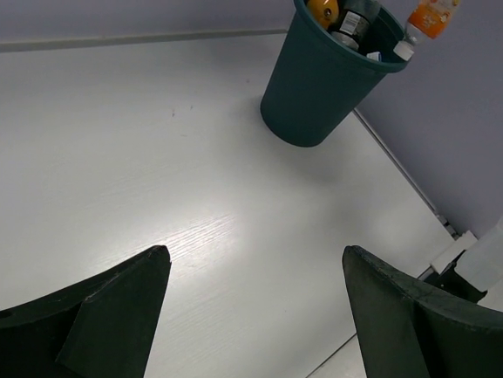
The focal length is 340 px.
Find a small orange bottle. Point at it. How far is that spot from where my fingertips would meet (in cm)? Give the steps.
Where the fingertips would meet: pixel (254, 251), depth ≈ 14.9 cm
Small orange bottle: pixel (429, 19), depth ≈ 50.2 cm
Ahead = object depth − fingertip depth = 50.2 − 14.9 = 35.3 cm
Right of the fingertips ≈ 24.5 cm
Down from the fingertips ≈ -30.6 cm
Straight-line distance = √(ahead² + right² + down²) = √(35.3² + 24.5² + (-30.6)²) = 52.8 cm
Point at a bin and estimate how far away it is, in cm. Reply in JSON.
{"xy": [321, 79], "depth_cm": 57.1}
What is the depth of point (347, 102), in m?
0.62
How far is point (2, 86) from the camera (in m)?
0.53
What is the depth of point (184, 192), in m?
0.56
